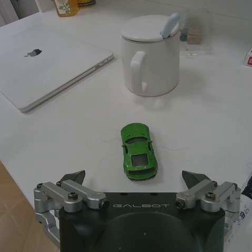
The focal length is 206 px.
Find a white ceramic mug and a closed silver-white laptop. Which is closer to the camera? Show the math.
White ceramic mug: pixel (150, 55), depth ≈ 27.5 cm
Closed silver-white laptop: pixel (38, 65), depth ≈ 41.2 cm
Compare the depths: 27.5 < 41.2
Closer to the camera: white ceramic mug
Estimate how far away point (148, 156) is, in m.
0.228
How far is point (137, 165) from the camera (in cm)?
22.4
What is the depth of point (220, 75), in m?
0.346
